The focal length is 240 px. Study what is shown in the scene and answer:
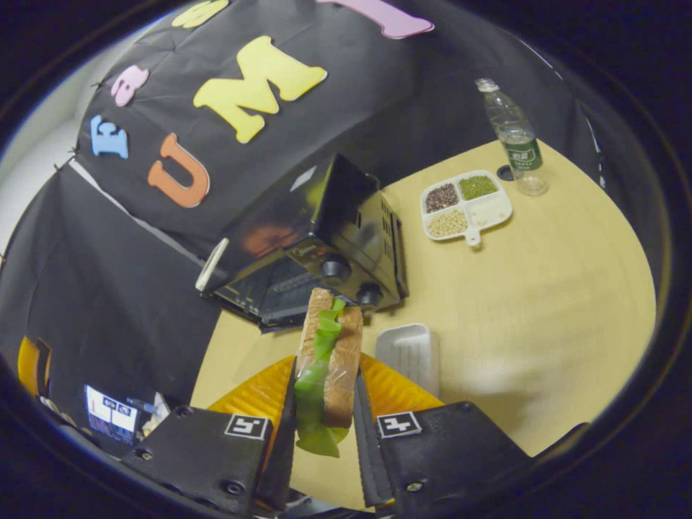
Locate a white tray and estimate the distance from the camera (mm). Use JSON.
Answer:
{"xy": [409, 353], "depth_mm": 263}

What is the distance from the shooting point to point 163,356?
81.6cm

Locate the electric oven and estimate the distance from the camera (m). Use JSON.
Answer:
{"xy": [319, 252], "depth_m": 0.227}

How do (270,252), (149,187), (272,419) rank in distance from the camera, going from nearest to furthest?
(272,419), (270,252), (149,187)

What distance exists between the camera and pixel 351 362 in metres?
0.112

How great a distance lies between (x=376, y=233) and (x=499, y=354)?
242 mm

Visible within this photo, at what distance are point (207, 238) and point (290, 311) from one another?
746 millimetres

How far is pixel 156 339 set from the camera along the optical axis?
773mm

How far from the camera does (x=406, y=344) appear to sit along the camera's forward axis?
275mm

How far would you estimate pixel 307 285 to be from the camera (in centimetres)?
43.9

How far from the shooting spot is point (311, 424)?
0.090m

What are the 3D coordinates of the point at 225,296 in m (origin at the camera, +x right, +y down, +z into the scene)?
(-0.239, 0.084, 0.410)

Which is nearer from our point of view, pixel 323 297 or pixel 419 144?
pixel 323 297

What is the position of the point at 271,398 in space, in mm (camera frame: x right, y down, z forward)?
(-31, 70, 81)

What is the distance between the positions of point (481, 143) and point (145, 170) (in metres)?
1.171

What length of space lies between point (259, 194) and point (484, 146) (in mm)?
689

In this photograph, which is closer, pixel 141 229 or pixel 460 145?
pixel 460 145

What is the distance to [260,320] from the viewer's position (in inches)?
18.18

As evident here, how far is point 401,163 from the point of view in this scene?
55.3 cm

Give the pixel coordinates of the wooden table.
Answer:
[550,303]
